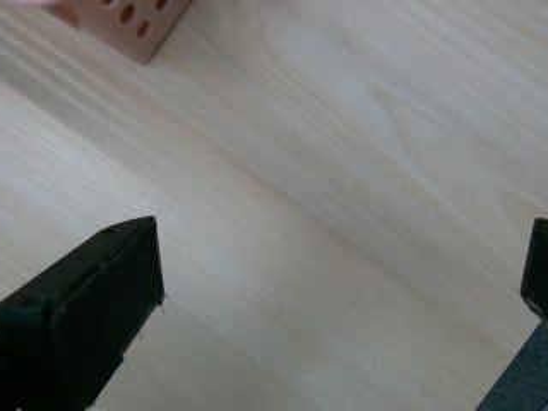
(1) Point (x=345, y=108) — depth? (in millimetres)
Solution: About 187 millimetres.
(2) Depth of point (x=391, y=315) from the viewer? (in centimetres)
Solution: That's 19.0 centimetres.
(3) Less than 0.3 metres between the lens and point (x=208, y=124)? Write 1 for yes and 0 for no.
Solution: 1
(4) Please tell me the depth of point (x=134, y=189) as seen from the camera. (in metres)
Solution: 0.198 metres, roughly.
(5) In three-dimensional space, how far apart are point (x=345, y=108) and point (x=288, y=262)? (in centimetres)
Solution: About 8.4 centimetres apart.
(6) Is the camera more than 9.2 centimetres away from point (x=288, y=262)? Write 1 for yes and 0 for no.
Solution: 1
